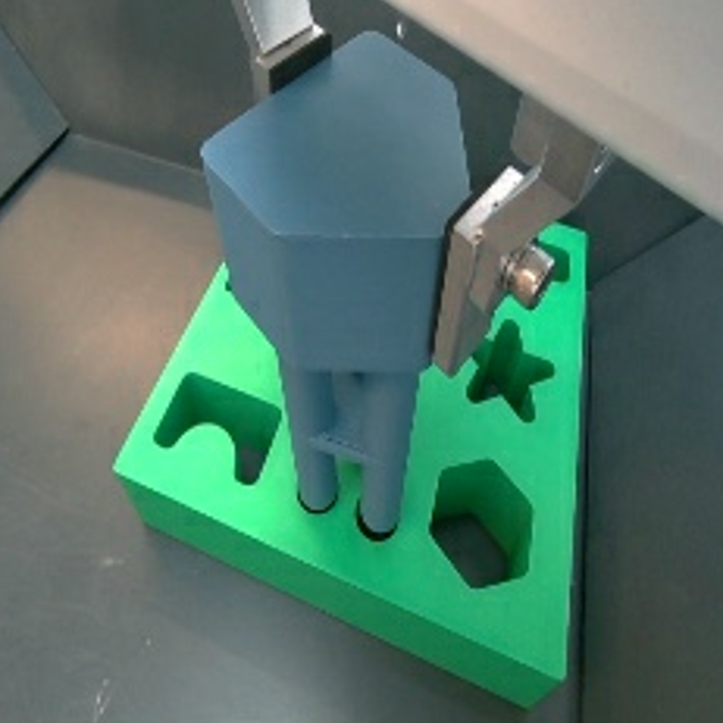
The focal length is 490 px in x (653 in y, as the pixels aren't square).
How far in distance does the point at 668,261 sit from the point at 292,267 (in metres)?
0.321

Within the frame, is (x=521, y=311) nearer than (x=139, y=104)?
Yes

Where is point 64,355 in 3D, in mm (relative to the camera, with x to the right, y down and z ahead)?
(-215, -3, 346)

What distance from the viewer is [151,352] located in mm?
350

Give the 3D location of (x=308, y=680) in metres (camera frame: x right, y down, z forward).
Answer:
(-0.028, 0.125, 0.255)

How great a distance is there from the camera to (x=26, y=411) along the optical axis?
0.324 meters

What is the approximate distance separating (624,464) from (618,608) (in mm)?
67

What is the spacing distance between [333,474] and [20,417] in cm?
23.6

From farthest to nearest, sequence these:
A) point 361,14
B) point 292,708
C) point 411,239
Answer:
point 361,14 → point 292,708 → point 411,239

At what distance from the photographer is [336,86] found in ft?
0.492

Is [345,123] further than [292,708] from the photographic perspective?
No

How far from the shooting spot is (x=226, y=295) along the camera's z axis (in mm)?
308

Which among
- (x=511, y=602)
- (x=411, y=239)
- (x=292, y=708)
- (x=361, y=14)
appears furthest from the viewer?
(x=361, y=14)

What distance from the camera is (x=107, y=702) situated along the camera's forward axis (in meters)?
0.247

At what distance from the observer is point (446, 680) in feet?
0.843

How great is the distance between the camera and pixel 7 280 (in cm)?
37.8

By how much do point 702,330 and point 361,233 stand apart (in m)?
0.274

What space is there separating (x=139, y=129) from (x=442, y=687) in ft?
1.399

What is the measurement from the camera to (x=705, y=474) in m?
0.257

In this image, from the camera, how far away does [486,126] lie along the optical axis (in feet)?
1.200

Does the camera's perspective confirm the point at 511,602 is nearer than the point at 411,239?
No

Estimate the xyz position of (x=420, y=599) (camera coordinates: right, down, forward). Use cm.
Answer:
(2.7, 8.2, 22.7)
